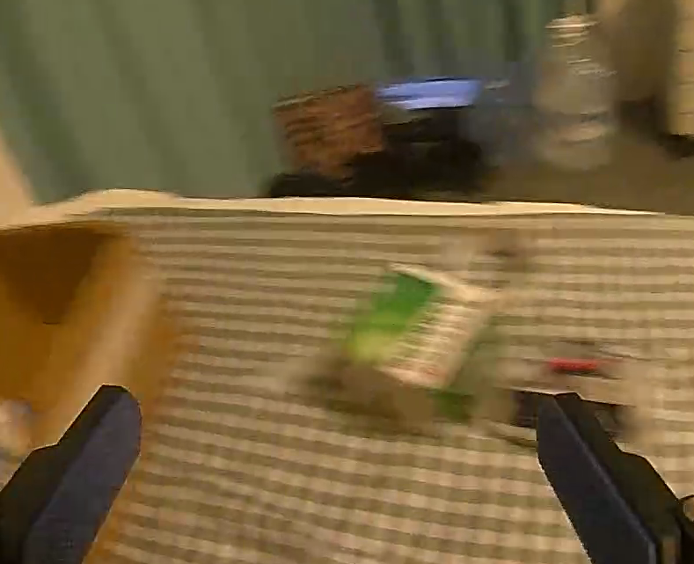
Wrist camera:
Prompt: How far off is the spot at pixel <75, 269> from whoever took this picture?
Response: 468 millimetres.

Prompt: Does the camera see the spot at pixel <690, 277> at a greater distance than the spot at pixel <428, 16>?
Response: No.

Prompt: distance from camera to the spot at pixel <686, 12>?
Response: 1174 millimetres.

